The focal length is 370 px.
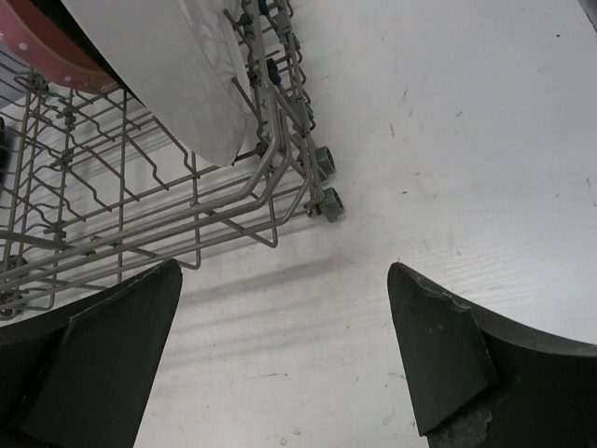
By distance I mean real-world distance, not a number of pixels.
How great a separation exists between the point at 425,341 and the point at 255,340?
0.275 metres

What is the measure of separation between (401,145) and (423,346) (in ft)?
0.929

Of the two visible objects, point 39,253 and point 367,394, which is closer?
point 367,394

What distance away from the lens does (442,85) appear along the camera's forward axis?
361 mm

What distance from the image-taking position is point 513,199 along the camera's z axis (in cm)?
30.6

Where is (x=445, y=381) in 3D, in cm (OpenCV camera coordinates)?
(3.8, 4.0, 9.5)

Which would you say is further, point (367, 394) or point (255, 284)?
point (255, 284)

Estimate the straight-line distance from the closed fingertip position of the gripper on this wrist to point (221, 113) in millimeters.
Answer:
174

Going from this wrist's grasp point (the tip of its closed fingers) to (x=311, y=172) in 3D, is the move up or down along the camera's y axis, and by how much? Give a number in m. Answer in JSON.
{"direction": "up", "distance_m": 0.062}

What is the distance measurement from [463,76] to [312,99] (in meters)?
0.158

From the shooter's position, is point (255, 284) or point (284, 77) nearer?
point (255, 284)

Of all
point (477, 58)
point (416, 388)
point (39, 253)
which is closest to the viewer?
point (416, 388)

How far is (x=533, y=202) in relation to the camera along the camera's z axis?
0.981 feet

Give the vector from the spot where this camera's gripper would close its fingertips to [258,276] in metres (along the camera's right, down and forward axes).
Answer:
(-0.035, 0.032, 0.230)

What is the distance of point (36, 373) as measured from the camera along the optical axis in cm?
6.7

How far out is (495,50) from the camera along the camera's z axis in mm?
351

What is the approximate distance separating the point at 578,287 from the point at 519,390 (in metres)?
0.268

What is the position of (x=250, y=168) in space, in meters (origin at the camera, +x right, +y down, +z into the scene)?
(-0.056, -0.070, 0.420)

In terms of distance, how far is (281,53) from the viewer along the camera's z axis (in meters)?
0.454

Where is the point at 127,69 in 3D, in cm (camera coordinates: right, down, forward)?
(-9.2, -8.6, 19.4)

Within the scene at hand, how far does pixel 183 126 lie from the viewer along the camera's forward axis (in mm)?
252

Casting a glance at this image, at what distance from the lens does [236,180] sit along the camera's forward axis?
16.70 inches

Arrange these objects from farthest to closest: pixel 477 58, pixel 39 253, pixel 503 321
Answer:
pixel 39 253 > pixel 477 58 > pixel 503 321

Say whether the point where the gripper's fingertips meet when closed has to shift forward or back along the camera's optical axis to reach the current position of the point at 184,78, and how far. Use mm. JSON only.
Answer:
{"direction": "forward", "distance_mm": 79}

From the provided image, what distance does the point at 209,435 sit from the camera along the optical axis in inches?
13.74

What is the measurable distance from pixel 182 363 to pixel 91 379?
12.79 inches

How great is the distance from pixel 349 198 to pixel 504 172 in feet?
0.456
